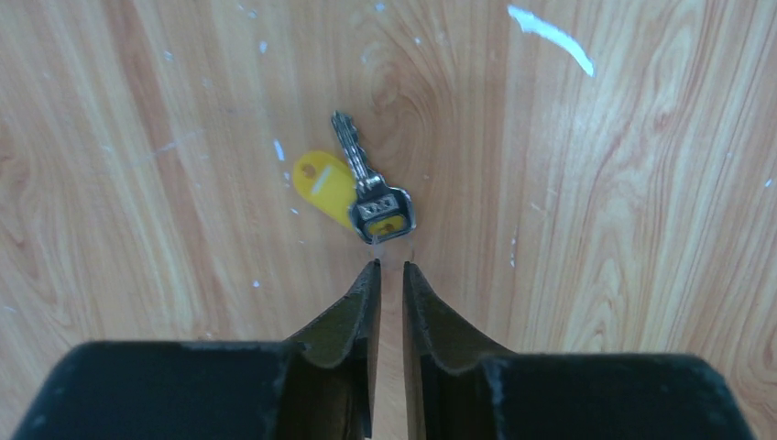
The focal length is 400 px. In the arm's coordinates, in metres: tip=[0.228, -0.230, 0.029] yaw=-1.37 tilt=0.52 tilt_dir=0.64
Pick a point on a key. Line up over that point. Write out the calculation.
Key: pixel (381, 214)
Where the gripper would land: (403, 246)
Error right in the picture: about -0.008 m
Error up in the picture: about 0.016 m
Picture right, in the arm's axes = (cos(yaw), sin(yaw)) = (cos(-1.37), sin(-1.37)) = (0.199, -0.980)
Picture up, in the arm's axes = (-sin(yaw), cos(yaw)) = (0.980, 0.199)
Move = error right * picture right + error up * picture up = -0.008 * (0.199, -0.980) + 0.016 * (0.980, 0.199) = (0.014, 0.011) m
Target = tip + move = (0.228, -0.230) + (0.014, 0.011) = (0.242, -0.219) m
Distance to move = sqrt(0.014^2 + 0.011^2) = 0.018 m
Lined up before moving (within 0.02 m)? 0.018 < 0.02, so yes
